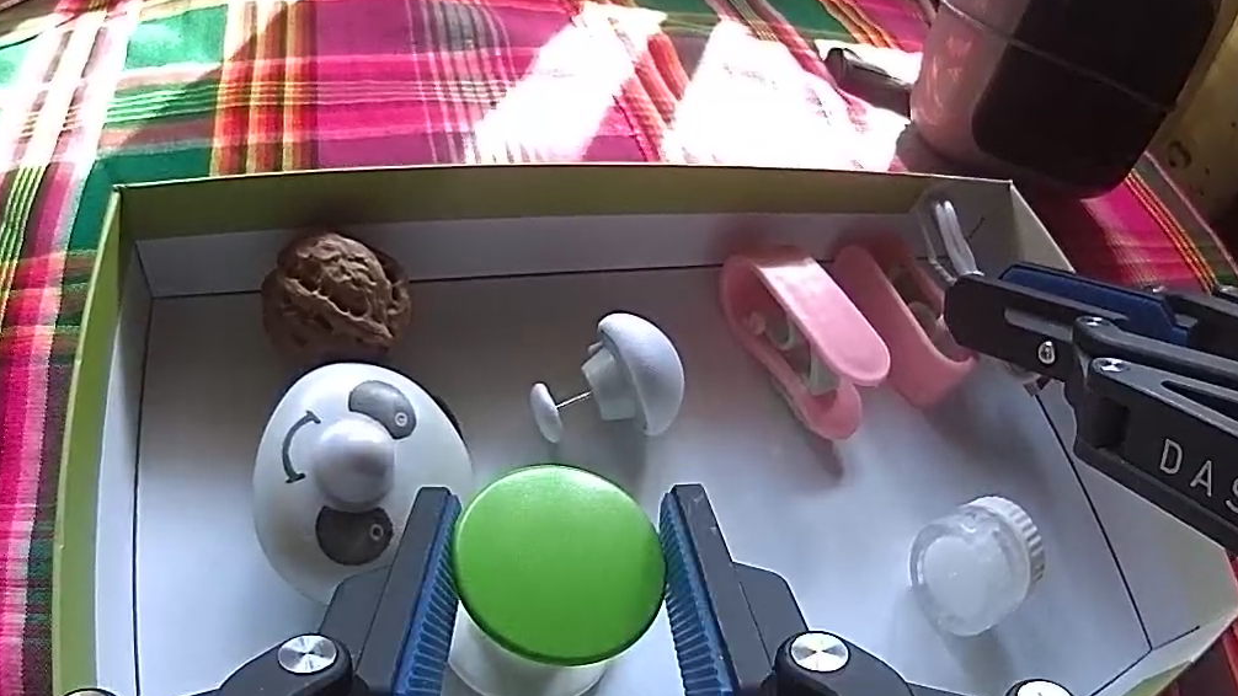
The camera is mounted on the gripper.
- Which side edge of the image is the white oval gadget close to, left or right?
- Left.
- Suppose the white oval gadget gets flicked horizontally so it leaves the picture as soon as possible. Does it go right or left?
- Left.
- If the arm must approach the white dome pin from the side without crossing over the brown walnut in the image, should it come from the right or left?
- Right.
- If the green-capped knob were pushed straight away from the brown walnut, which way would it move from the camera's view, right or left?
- Right.
